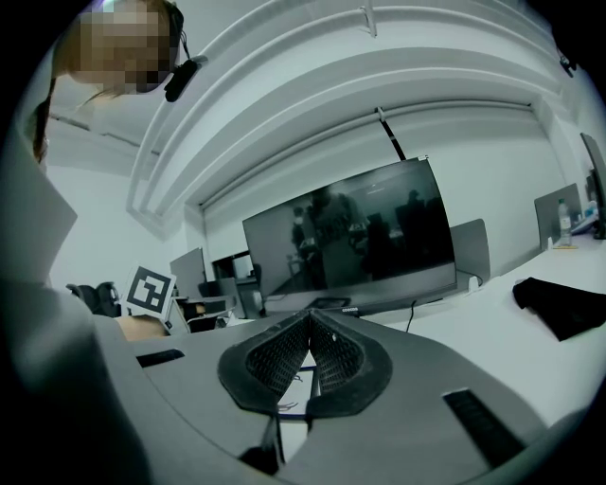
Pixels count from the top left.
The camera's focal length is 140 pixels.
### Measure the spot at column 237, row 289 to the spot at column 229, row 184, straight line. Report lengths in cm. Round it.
Around 86 cm.

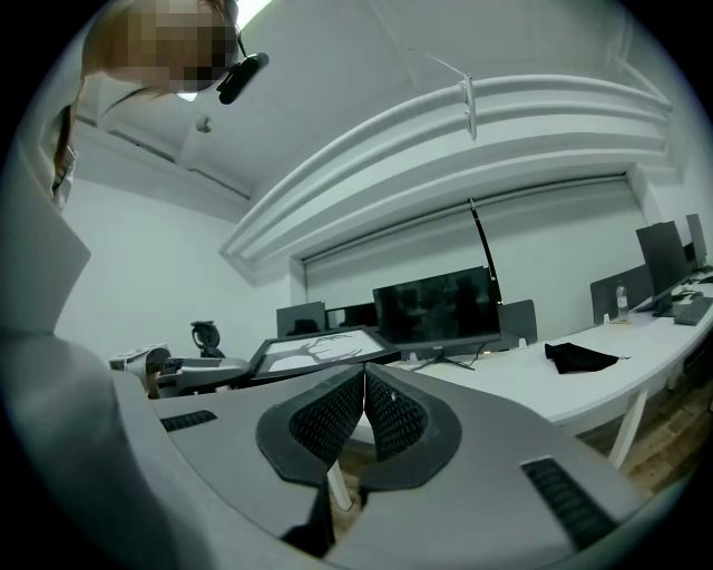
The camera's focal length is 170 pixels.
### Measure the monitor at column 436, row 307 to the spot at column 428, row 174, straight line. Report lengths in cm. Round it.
Around 93 cm.

